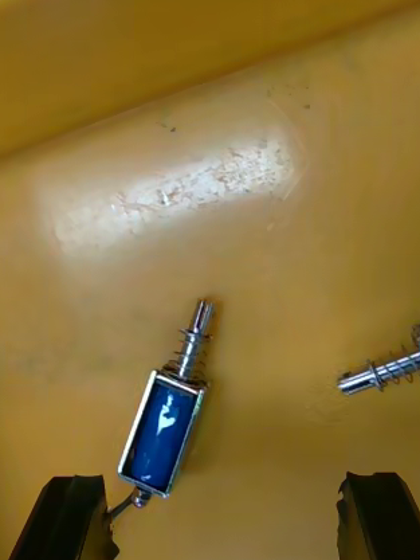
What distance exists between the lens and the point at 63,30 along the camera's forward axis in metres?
0.099

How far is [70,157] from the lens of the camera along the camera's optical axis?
15.6cm

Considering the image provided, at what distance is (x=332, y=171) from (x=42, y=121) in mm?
79

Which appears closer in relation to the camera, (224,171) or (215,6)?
(215,6)

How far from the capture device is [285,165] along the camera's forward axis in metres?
0.140

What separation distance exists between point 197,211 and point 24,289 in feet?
0.198

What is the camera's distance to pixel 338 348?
0.143 m

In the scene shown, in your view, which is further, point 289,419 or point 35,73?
point 289,419

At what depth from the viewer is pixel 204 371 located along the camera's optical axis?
0.154 meters

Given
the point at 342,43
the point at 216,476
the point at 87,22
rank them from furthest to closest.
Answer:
the point at 216,476
the point at 342,43
the point at 87,22

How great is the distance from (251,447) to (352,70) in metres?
0.107

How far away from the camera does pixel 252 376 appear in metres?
0.150

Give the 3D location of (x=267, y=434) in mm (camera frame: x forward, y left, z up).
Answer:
(151, -16, -43)

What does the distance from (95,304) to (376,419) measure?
86 millimetres

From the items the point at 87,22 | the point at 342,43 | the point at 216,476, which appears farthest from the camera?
the point at 216,476

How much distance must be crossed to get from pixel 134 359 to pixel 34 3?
0.329 feet

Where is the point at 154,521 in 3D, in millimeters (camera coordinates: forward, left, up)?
(164, 16, -72)

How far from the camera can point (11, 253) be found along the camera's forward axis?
0.540ft

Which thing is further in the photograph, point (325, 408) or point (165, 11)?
point (325, 408)

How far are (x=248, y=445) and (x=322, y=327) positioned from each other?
4.0 centimetres

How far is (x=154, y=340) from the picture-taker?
0.156 meters

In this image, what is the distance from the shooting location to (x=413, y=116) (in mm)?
130

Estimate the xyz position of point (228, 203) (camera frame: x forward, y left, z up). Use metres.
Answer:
(0.146, -0.005, 0.021)
